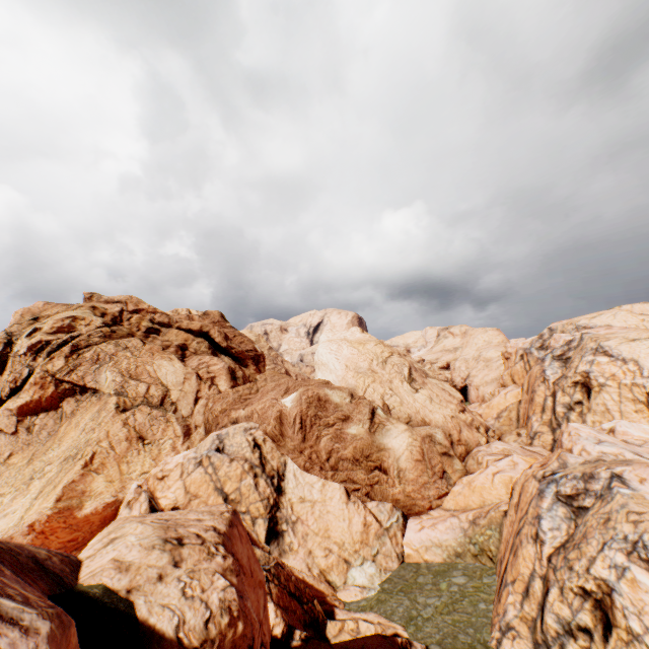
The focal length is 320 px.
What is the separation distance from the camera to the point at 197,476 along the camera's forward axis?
83.5ft

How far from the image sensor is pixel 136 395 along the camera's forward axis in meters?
32.9

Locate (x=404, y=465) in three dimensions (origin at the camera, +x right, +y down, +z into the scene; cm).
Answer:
(689, 1224, 2808)

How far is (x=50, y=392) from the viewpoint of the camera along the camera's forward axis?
101 ft

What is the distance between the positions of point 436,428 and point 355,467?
9648 mm

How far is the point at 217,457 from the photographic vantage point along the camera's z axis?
2608 cm

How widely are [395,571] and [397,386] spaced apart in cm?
1769

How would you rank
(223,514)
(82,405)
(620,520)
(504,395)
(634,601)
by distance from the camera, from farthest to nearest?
1. (504,395)
2. (82,405)
3. (620,520)
4. (634,601)
5. (223,514)

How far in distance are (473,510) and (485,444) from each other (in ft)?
35.1

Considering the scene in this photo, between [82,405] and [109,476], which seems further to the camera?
[82,405]

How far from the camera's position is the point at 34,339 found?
32.2 metres

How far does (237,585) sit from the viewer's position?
673 cm

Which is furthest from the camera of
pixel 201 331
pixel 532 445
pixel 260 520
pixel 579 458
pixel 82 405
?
pixel 201 331

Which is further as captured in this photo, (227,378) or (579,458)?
(227,378)

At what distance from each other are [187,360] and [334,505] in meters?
25.4

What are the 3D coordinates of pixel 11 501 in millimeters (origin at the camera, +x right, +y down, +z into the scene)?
(-24403, 13803, 25312)

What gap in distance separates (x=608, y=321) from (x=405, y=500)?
39472mm

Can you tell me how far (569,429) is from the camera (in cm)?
2016

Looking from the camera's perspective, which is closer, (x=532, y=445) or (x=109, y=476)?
(x=109, y=476)

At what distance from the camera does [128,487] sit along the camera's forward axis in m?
27.7

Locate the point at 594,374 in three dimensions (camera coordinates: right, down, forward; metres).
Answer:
(25.97, 4.82, 31.19)

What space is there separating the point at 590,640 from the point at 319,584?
14285mm

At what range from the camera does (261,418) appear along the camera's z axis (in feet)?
98.9
